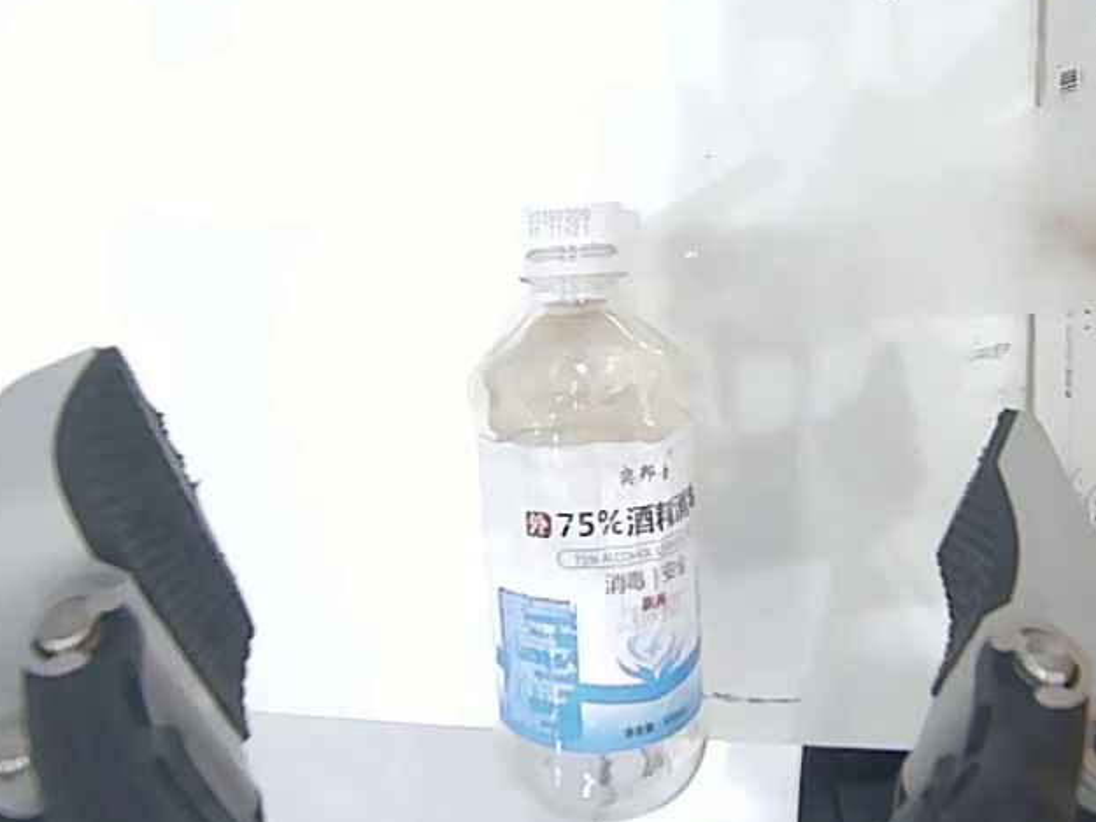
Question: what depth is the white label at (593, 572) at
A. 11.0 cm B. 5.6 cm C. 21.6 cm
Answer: C.

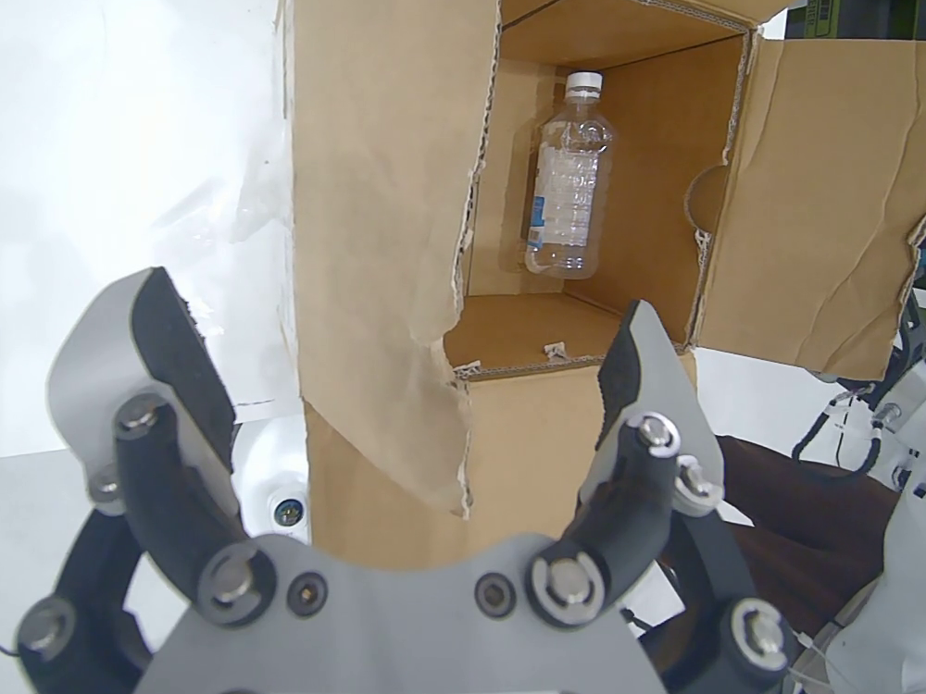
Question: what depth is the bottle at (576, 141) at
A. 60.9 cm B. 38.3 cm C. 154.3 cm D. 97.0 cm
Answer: B.

